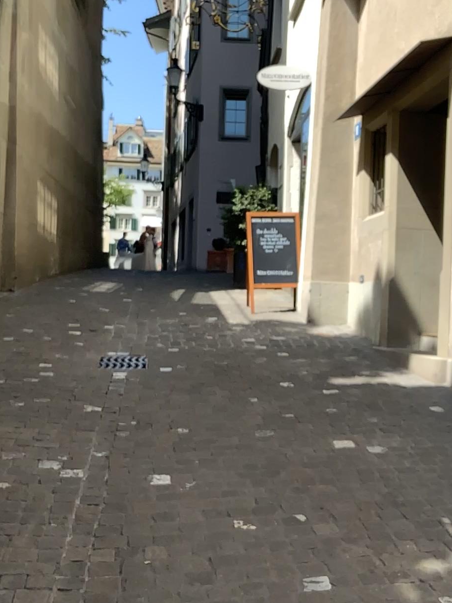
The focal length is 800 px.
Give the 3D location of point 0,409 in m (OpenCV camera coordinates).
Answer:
(-1.30, 0.62, 4.68)

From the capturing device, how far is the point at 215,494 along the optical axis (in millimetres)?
3493

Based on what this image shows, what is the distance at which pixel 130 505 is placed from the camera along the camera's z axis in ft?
11.0

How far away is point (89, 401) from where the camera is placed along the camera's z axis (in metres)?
4.94

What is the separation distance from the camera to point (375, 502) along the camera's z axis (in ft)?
11.2

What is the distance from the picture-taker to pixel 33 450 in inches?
157

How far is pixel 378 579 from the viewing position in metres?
2.70

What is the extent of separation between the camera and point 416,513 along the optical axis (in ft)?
10.8

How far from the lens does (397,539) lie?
9.95ft

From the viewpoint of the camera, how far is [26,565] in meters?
2.79
